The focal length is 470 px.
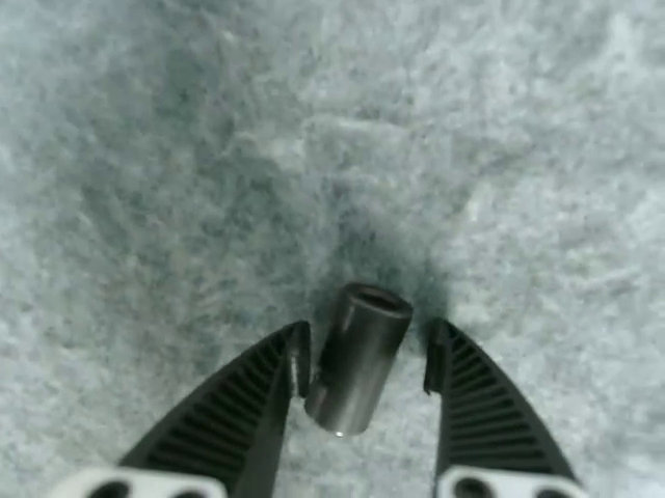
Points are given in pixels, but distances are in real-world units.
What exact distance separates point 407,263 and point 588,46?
0.061m

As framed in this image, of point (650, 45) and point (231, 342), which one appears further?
point (231, 342)

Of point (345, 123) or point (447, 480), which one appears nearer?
point (447, 480)

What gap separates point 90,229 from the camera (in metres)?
0.127

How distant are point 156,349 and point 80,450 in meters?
0.045

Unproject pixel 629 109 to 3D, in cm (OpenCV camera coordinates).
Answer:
(6.1, -3.0, 10.1)

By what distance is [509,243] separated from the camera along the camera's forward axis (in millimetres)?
110

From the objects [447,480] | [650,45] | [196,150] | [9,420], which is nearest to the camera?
[447,480]

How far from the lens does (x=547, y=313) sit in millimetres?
112

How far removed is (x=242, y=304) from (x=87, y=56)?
74mm

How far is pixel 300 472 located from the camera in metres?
0.131

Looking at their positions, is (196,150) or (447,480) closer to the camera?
(447,480)

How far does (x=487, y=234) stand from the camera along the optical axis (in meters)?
0.110

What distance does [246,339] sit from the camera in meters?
0.126

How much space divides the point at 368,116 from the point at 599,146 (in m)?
0.051

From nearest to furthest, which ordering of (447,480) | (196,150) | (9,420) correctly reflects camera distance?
(447,480), (196,150), (9,420)

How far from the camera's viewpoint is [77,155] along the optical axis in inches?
4.85

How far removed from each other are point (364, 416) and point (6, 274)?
0.358ft

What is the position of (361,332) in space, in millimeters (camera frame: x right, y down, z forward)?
(4, 19, 107)

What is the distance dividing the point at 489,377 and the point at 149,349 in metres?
0.091

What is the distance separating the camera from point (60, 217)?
0.128 m

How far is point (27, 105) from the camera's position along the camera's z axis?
12.3 cm

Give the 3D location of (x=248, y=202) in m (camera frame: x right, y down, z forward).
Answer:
(-0.024, -0.012, 0.118)
